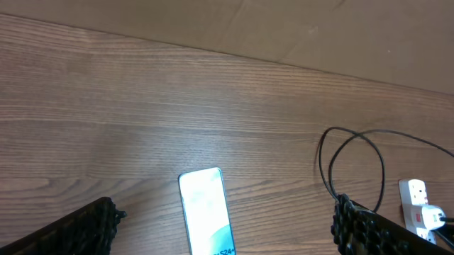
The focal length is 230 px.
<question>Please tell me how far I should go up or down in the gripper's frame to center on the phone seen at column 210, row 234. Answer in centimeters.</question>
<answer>down: 26.1 centimeters</answer>
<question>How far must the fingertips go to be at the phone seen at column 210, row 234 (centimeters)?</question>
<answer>~32.9 centimeters</answer>
